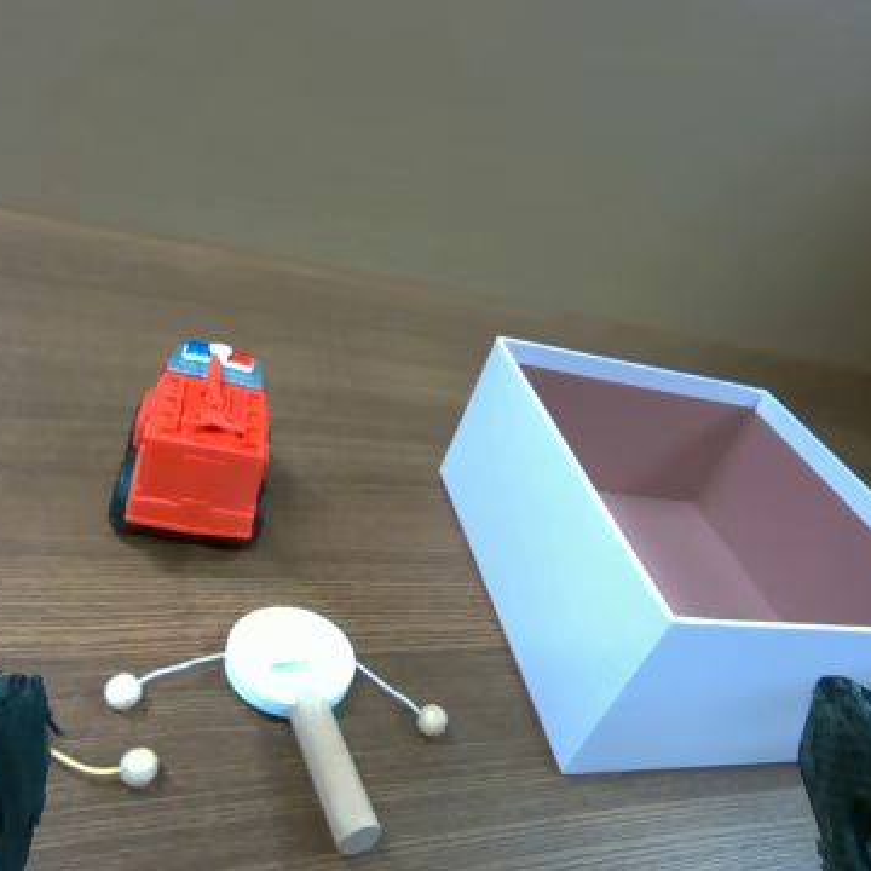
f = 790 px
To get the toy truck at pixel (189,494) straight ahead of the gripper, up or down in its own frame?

Down.

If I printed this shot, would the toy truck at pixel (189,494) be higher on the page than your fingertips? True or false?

True.

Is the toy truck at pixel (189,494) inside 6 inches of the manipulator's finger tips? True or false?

False.

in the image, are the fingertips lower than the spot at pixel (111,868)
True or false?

False.

